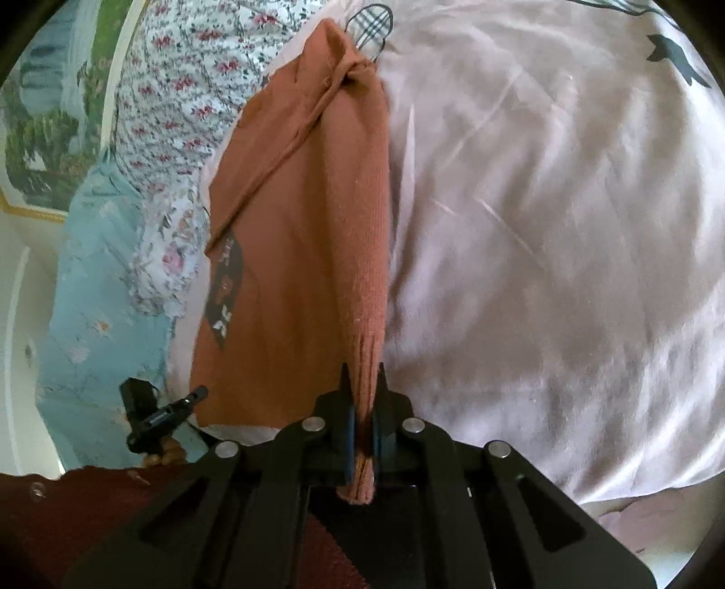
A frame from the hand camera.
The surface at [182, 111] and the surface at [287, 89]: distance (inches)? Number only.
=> 13.1
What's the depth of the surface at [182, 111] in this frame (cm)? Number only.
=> 44.6
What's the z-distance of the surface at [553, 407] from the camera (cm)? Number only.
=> 8.7
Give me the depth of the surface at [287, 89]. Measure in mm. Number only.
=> 349
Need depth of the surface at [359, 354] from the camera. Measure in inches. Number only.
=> 4.3
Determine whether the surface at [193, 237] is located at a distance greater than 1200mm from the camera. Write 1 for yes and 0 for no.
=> 0
